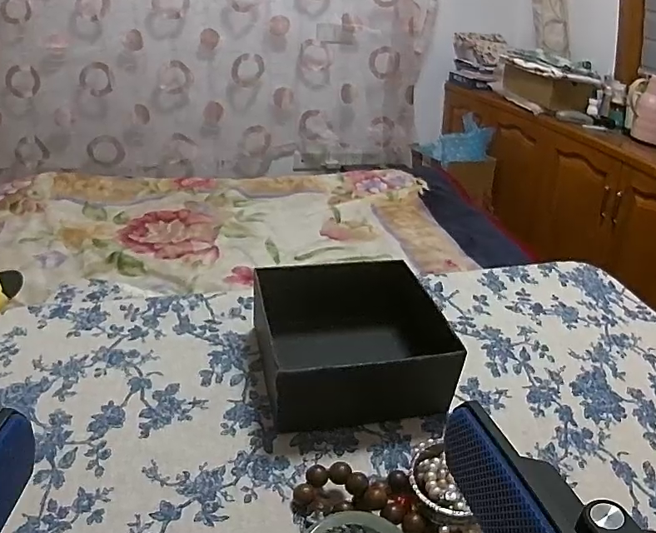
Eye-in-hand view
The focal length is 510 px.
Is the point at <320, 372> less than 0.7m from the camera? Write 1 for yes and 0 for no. 1
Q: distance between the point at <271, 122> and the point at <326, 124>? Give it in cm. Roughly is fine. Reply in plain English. A string stretched from the point at <271, 122> to the point at <326, 124> would measure 25cm.
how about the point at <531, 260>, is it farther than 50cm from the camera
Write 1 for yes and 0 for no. 1
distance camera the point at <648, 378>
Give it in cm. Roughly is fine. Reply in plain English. The distance between the lens and the point at <648, 378> is 40cm.
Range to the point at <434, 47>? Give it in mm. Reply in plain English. The point at <434, 47> sits 2270mm from the camera.
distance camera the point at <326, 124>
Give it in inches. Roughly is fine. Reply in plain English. From the viewpoint of this photo, the point at <326, 124> is 89in away.
